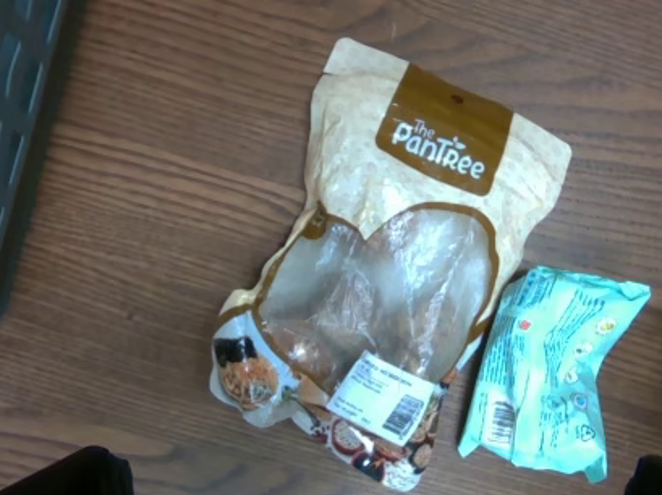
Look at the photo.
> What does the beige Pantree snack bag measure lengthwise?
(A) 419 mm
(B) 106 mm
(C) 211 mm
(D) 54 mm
(C)
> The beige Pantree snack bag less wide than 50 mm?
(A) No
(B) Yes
(A)
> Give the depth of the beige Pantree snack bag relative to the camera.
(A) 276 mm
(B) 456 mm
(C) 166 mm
(A)
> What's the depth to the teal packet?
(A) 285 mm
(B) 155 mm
(A)
